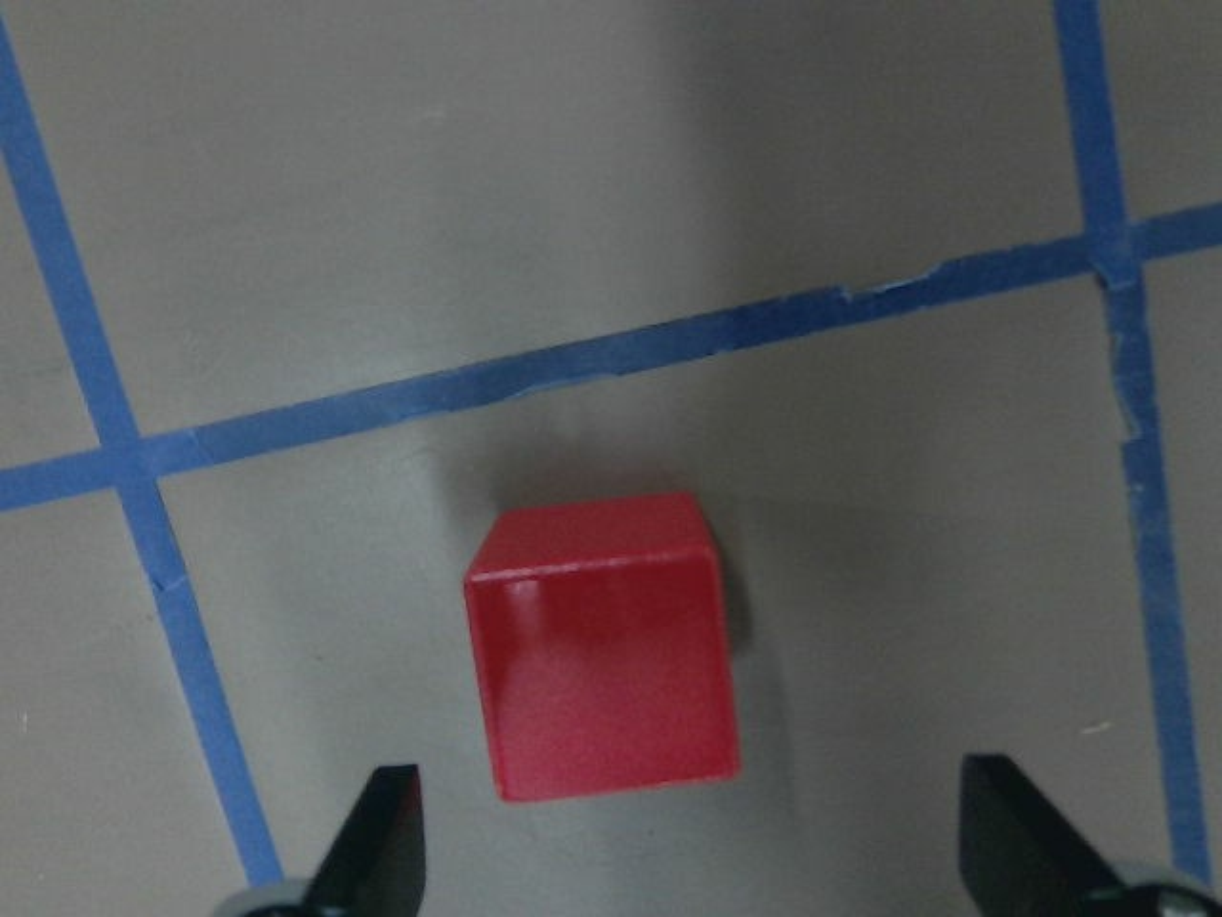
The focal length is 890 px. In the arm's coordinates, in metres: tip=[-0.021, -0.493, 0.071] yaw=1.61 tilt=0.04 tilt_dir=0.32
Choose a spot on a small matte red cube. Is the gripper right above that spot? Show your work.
Small matte red cube: at (596, 612)
Spot straight below the gripper: (679, 746)
Error right in the picture ≈ -0.015 m
Error up in the picture ≈ 0.028 m
Picture right, in the arm's axes = (cos(yaw), sin(yaw)) = (cos(1.61), sin(1.61)) = (-0.039, 0.999)
Picture up, in the arm's axes = (-sin(yaw), cos(yaw)) = (-0.999, -0.039)
Move = error right × picture right + error up × picture up = -0.015 × (-0.039, 0.999) + 0.028 × (-0.999, -0.039) = (-0.027, -0.016) m
Target = tip + move = (-0.021, -0.493) + (-0.027, -0.016) = (-0.048, -0.509) m
Length of the move = √((-0.027)² + (-0.016)²) = 0.031 m
Lined up (within 0.02 m)? 0.031 ≥ 0.02, so no
